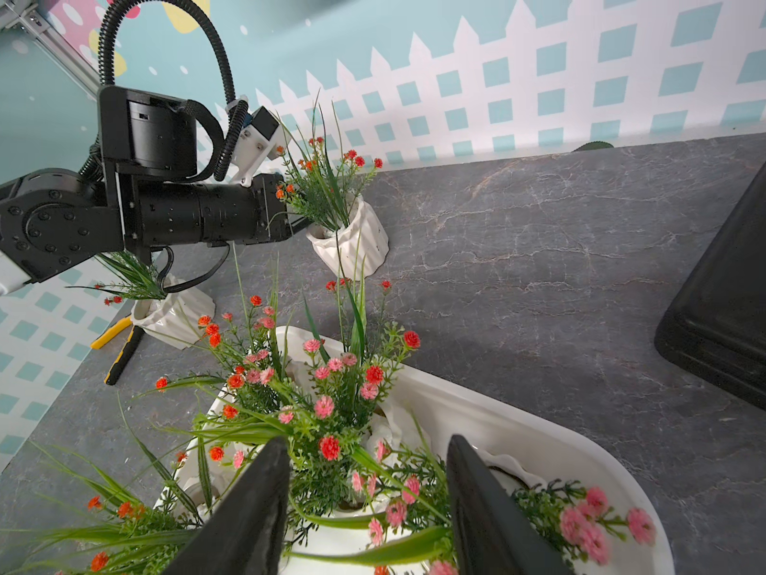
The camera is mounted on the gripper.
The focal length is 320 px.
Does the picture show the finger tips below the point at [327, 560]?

No.

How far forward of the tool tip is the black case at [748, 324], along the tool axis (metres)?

0.101 metres in the pointing direction.

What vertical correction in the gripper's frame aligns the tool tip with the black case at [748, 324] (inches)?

It's 0.9 inches down.

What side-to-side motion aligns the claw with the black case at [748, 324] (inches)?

9.0 inches to the right, approximately.

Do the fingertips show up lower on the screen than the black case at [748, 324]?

Yes.

